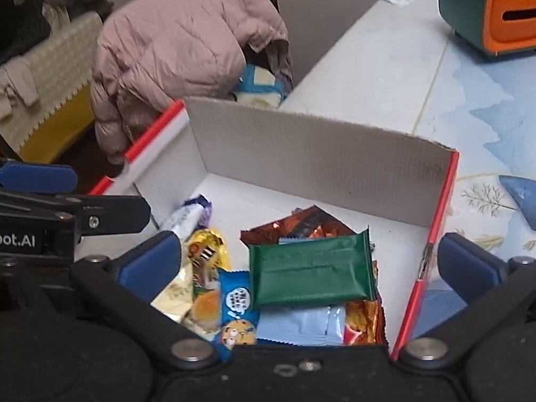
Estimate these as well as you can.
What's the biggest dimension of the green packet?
approximately 8.2 cm

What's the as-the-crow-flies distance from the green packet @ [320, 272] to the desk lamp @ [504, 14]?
approximately 48.7 cm

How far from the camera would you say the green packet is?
approximately 24.8 cm

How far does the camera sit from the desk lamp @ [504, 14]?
approximately 52.8 cm

